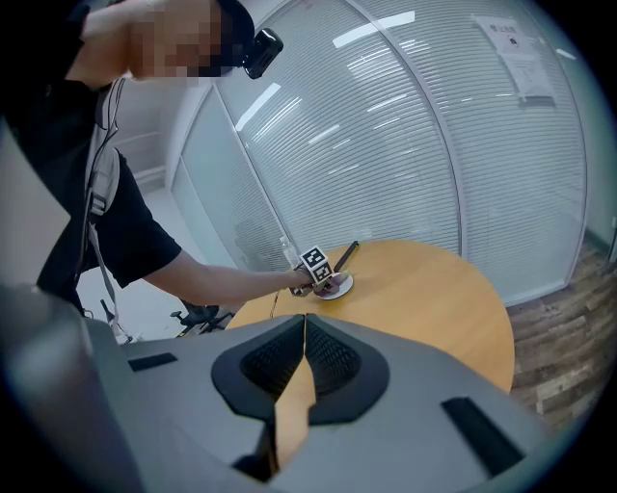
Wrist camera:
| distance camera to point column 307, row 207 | 0.91 metres |
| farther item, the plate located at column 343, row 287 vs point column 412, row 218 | point column 412, row 218 |
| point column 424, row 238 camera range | 0.65 metres |
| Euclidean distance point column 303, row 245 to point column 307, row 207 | 0.30 metres |
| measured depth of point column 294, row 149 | 0.76 metres |
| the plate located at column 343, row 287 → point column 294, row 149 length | 0.78 metres |
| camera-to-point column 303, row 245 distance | 1.08 metres |
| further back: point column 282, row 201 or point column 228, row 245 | point column 228, row 245 |
